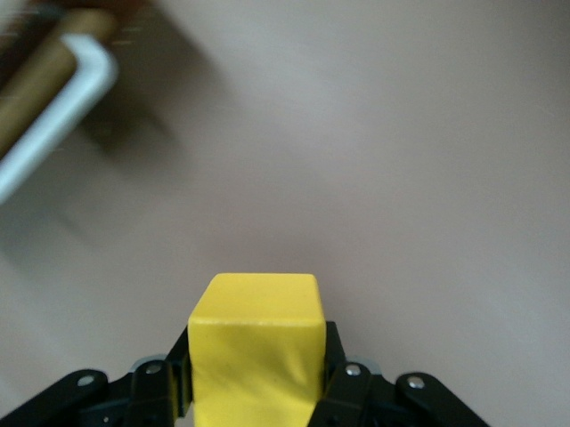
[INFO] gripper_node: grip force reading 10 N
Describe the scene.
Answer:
A black gripper holds a yellow block at the bottom of the view, in front of a plain, pale greyish surface. In the top left corner there is a blurry brown and tan object with a bent, whitish bar beside it.
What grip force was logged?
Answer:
The logged grip force was 10 N.
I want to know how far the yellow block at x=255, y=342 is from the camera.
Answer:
That's 123 mm.
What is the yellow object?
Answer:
Block
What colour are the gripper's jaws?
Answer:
Black
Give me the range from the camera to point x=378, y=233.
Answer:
It's about 389 mm away.
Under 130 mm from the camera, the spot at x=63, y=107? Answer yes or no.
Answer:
No
